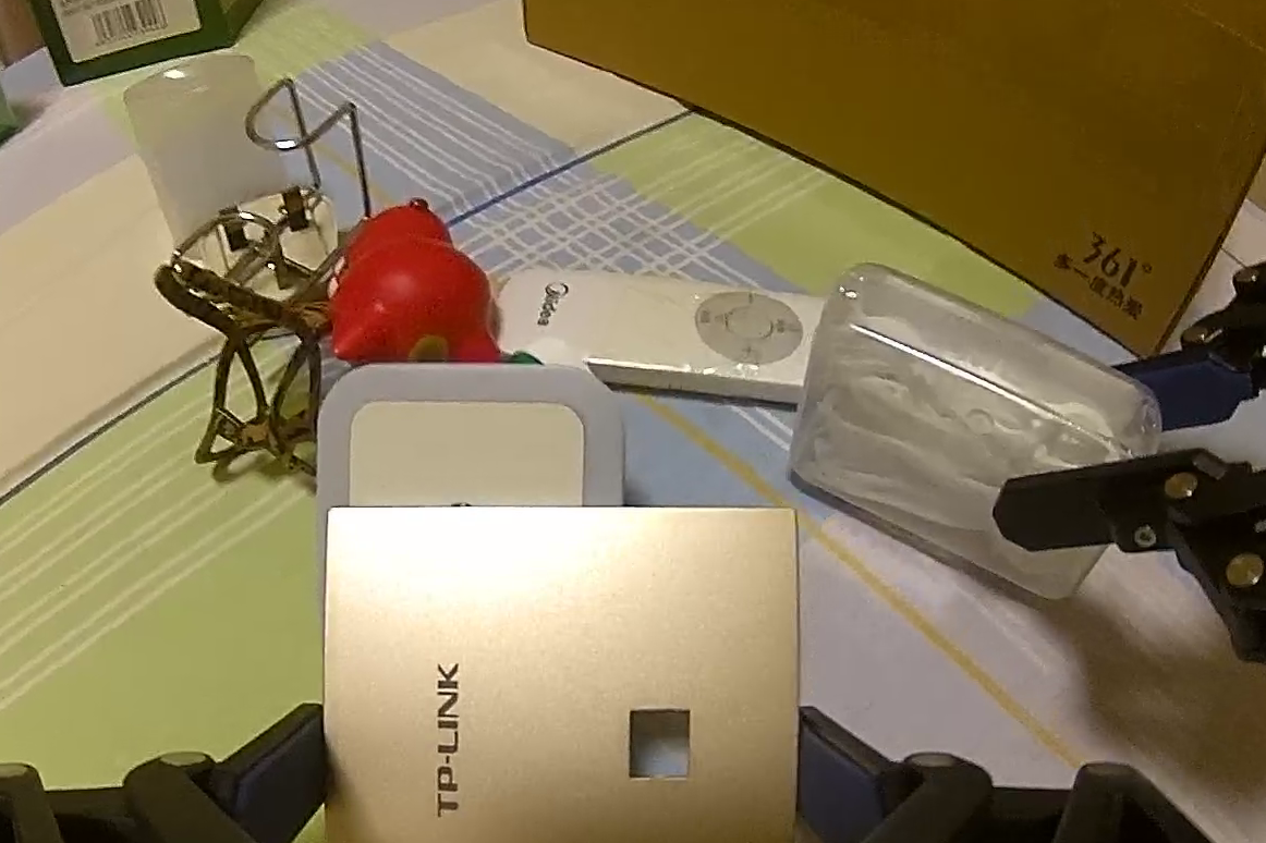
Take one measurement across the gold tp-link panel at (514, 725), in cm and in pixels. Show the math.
True size: about 8.4 cm
Opposite edges: (325, 726), (799, 724)
Size in the image = sqrt((799 - 325)^2 + (726 - 724)^2) = 474 px
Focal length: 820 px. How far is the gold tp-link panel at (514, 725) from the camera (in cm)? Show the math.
Depth = focal length * true size / size in the image = 820 * 8.4 / 474 = 14.5 cm
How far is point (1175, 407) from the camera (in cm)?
15.1
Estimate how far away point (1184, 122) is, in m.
0.174
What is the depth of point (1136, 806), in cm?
7.3
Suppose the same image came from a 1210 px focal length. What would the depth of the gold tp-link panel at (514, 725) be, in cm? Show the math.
Depth = focal length * true size / size in the image = 1210 * 8.4 / 474 = 21.4 cm
